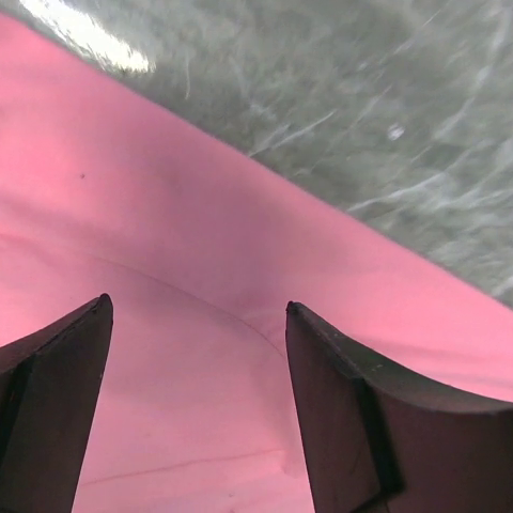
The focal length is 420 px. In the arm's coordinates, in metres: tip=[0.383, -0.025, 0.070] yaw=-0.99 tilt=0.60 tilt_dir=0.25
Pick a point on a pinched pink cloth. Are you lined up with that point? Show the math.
Pinched pink cloth: pixel (36, 189)
Spot straight below the gripper: (178, 263)
Offset right in the picture ≈ -0.059 m
Offset up in the picture ≈ 0.036 m
Picture right, in the arm's axes = (cos(yaw), sin(yaw)) = (cos(-0.99), sin(-0.99)) = (0.549, -0.836)
Picture up, in the arm's axes = (-sin(yaw), cos(yaw)) = (0.836, 0.549)
Move = offset right × picture right + offset up × picture up = -0.059 × (0.549, -0.836) + 0.036 × (0.836, 0.549) = (-0.002, 0.069) m
New position = tip + move = (0.383, -0.025) + (-0.002, 0.069) = (0.381, 0.044) m
Distance to move = √((-0.002)² + 0.069²) = 0.069 m
Lined up (within 0.02 m)? 0.069 ≥ 0.02, so no
